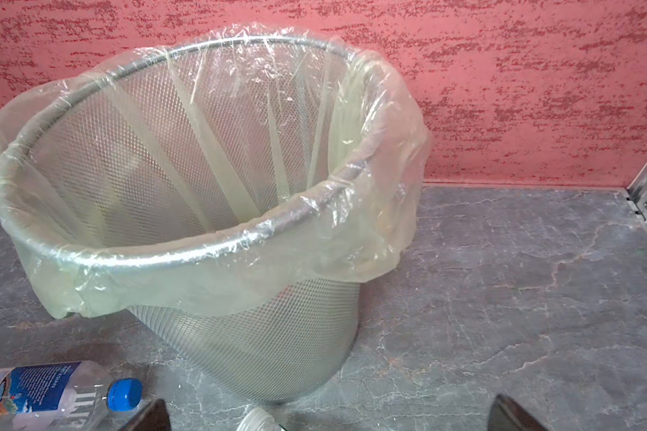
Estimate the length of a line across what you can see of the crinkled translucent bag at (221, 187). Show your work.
Real size ~ 30.1 cm
Edge pixels: (13, 100), (397, 261)
Size in the image = sqrt((397 - 13)**2 + (261 - 100)**2) = 416 px
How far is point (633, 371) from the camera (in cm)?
36.0
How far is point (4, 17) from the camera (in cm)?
50.2
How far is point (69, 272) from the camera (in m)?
0.159
